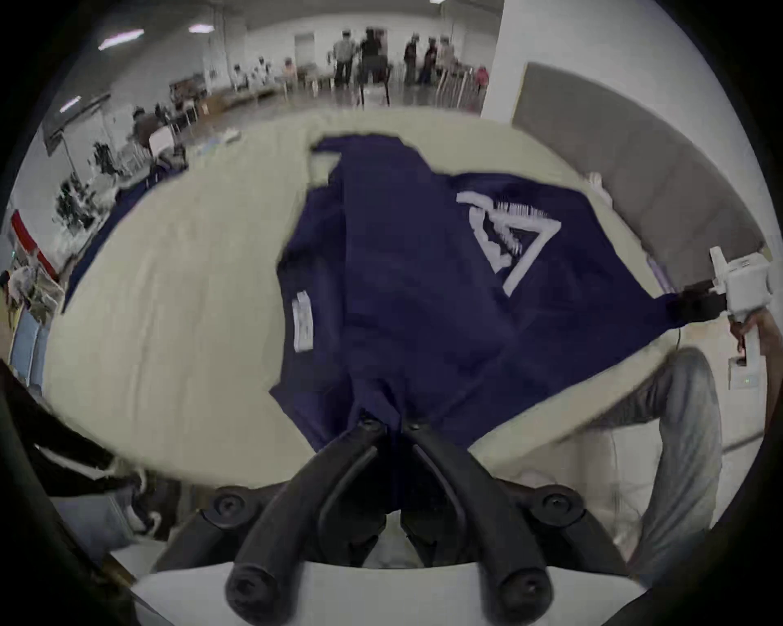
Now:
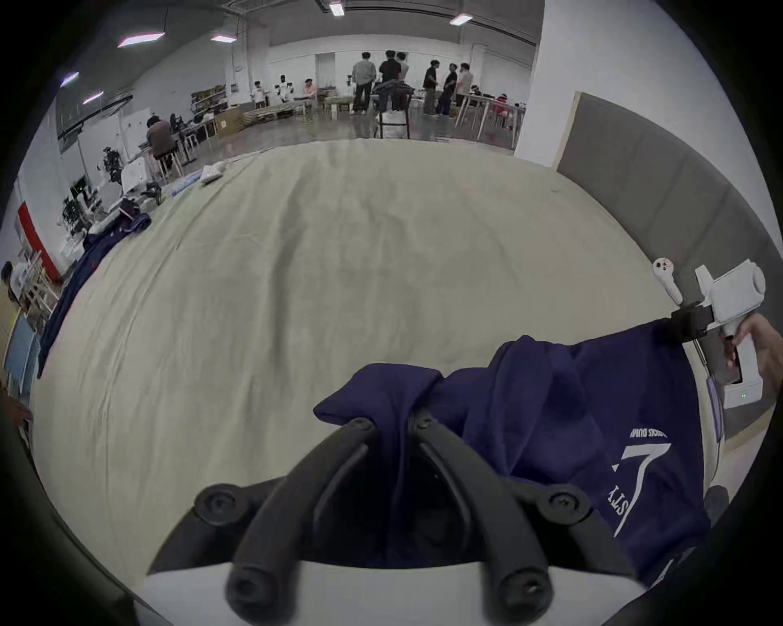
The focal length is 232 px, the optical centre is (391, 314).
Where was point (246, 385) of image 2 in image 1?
[296, 196]
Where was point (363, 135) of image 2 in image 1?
[347, 106]
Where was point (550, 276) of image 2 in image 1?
[467, 163]
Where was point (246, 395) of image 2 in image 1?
[295, 198]
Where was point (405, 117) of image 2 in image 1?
[385, 89]
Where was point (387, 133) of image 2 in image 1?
[368, 104]
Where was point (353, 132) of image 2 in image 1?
[335, 106]
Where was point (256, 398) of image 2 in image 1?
[301, 198]
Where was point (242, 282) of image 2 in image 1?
[286, 169]
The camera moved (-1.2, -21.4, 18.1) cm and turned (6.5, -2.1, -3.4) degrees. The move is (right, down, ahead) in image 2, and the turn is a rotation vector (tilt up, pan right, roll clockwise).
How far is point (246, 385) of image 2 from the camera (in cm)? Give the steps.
Match in image 1: (296, 196)
Lens distortion: too large to triangulate
Estimated depth ≈ 15.7 cm
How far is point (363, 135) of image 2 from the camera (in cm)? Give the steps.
Match in image 1: (347, 106)
Lens distortion: too large to triangulate
Estimated depth ≈ 260.6 cm
